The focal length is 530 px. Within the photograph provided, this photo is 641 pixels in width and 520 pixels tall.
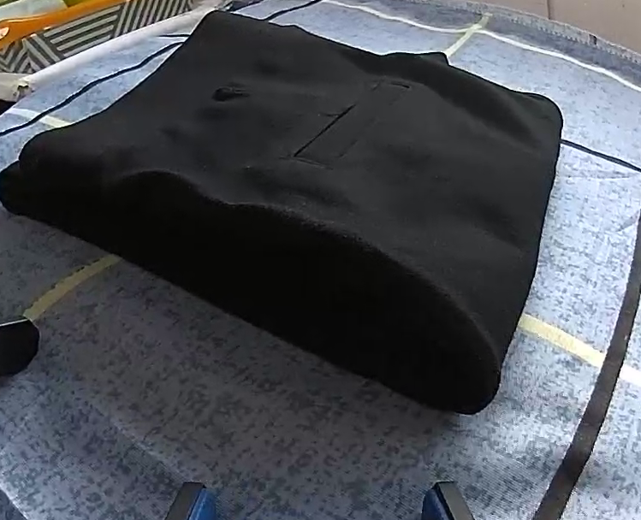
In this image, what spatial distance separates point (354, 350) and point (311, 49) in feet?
0.637

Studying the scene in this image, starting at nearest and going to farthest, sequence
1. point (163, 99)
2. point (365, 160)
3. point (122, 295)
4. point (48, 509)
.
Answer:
point (48, 509) → point (122, 295) → point (365, 160) → point (163, 99)

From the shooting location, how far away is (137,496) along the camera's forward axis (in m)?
0.114

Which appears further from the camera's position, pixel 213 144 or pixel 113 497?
pixel 213 144

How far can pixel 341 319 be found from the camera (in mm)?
138

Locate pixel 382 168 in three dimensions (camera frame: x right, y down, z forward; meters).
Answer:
(0.022, -0.033, 0.185)

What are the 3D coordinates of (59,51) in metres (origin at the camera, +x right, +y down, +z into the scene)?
(-0.242, -0.210, 0.432)

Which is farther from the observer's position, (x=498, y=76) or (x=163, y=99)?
(x=498, y=76)

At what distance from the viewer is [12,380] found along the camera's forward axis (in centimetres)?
14.0

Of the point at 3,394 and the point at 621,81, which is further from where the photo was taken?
the point at 621,81

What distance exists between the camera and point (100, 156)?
0.178m

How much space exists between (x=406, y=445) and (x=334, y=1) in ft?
1.533

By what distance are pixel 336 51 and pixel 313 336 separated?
7.45 inches

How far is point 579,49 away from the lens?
384 mm

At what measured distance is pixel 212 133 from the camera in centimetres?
20.4

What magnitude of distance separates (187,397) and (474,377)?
76mm

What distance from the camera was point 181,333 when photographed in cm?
15.3

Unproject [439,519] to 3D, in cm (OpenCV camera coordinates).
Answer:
(2.4, 5.1, 9.5)

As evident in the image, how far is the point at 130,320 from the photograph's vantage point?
157mm

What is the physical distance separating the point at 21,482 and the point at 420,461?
106 mm

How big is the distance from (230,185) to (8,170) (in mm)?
116

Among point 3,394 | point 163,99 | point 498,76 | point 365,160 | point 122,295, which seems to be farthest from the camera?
point 498,76

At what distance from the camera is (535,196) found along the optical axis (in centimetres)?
18.3
